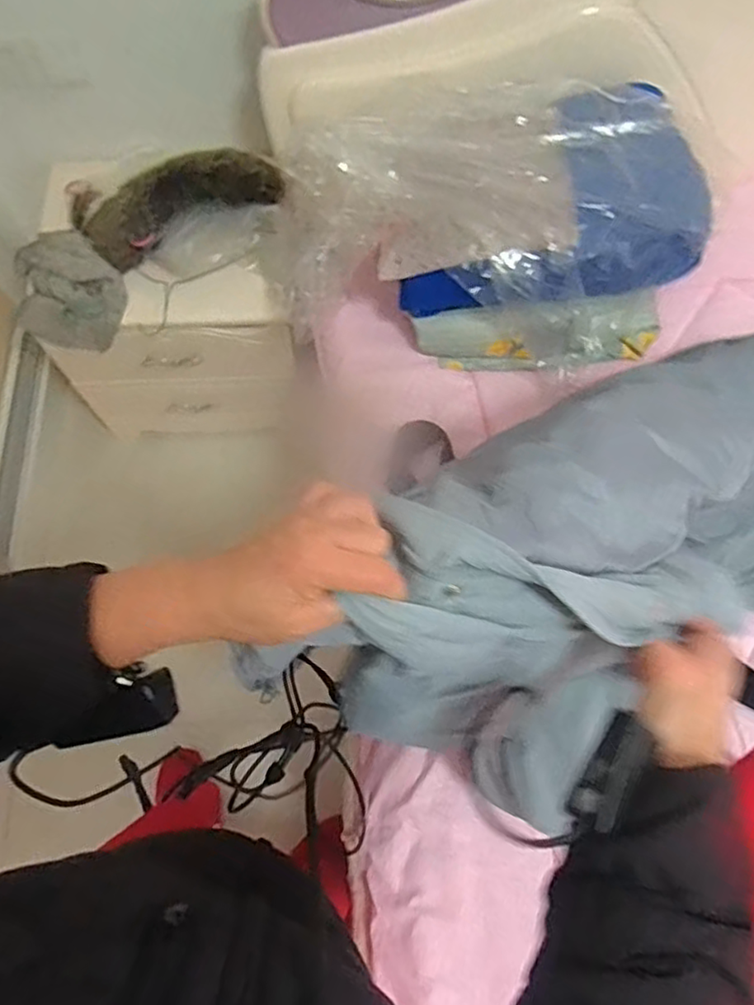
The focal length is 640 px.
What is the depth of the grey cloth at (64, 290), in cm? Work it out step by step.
Endpoints: (71, 230), (71, 349)
Real span ~ 21.6 cm
Span in pixels = 349 - 230 = 119 px
Distance from the camera = focal length * real span / span in pixels = 640 * 21.6 / 119 = 116.2 cm
